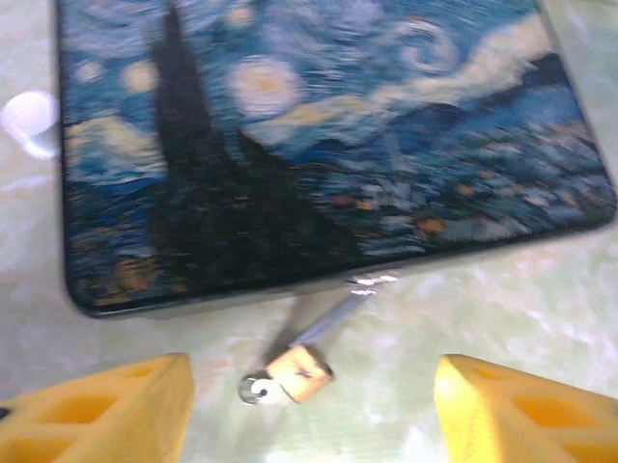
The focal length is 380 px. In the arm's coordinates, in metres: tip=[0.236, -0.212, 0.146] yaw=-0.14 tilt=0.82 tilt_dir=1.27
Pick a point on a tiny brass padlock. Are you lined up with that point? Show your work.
Tiny brass padlock: at (299, 374)
Going straight down, the gripper lands at: (275, 348)
Offset right in the image ≈ 0.012 m
Offset up in the image ≈ -0.014 m
Image right, in the arm's axes = (cos(yaw), sin(yaw)) = (cos(-0.14), sin(-0.14)) = (0.990, -0.140)
Image up, in the arm's axes = (-sin(yaw), cos(yaw)) = (0.140, 0.990)
Move = offset right · image right + offset up · image up = 0.012 · (0.990, -0.140) + (-0.014) · (0.140, 0.990) = (0.010, -0.016) m
Target = tip + move = (0.236, -0.212) + (0.010, -0.016) = (0.246, -0.228) m
Length of the move = √(0.010² + (-0.016)²) = 0.019 m
Lined up (within 0.02 m)? 0.019 < 0.02, so yes
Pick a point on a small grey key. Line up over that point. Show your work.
Small grey key: at (258, 390)
Going straight down, the gripper lands at: (275, 348)
Offset right in the image ≈ -0.009 m
Offset up in the image ≈ -0.023 m
Image right, in the arm's axes = (cos(yaw), sin(yaw)) = (cos(-0.14), sin(-0.14)) = (0.990, -0.140)
Image up, in the arm's axes = (-sin(yaw), cos(yaw)) = (0.140, 0.990)
Move = offset right · image right + offset up · image up = -0.009 · (0.990, -0.140) + (-0.023) · (0.140, 0.990) = (-0.012, -0.022) m
Target = tip + move = (0.236, -0.212) + (-0.012, -0.022) = (0.224, -0.234) m
Length of the move = √((-0.012)² + (-0.022)²) = 0.025 m
Lined up to begin with (within 0.02 m)? 0.025 ≥ 0.02, so no
